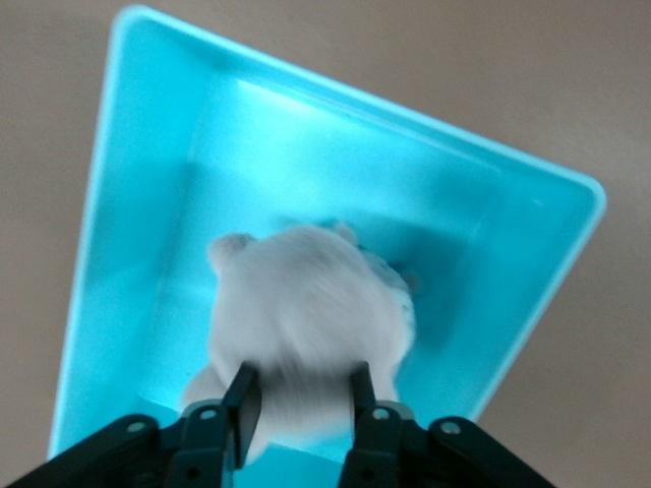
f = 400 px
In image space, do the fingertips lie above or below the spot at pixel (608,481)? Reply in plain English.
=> In the picture, the fingertips are above the spot at pixel (608,481).
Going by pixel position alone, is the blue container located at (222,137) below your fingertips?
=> No.
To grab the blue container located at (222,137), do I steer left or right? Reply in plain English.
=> To bring the tool in line with the blue container located at (222,137), nudge it left.
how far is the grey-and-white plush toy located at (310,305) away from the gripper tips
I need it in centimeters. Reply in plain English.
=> Straight-line range from the fingertips to the grey-and-white plush toy located at (310,305): 4.2 cm.
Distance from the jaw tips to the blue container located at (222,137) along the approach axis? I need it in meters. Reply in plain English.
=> Along where the gripper points, the separation between its tips and the blue container located at (222,137) is 0.135 m.
